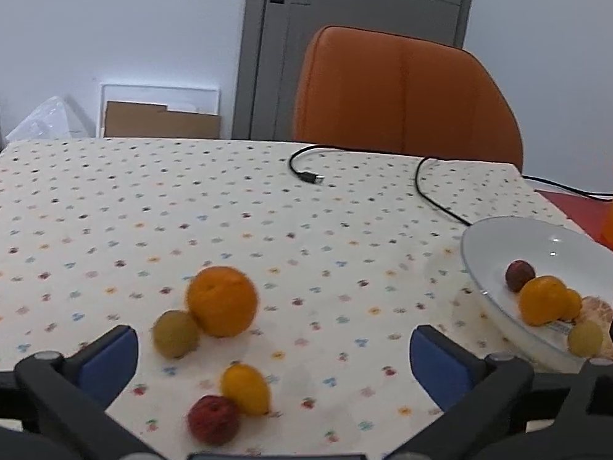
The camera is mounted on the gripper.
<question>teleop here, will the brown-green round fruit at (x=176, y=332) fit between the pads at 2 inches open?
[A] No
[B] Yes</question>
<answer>[B] Yes</answer>
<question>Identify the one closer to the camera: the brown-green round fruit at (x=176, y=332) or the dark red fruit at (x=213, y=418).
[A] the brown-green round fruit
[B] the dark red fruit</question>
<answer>[B] the dark red fruit</answer>
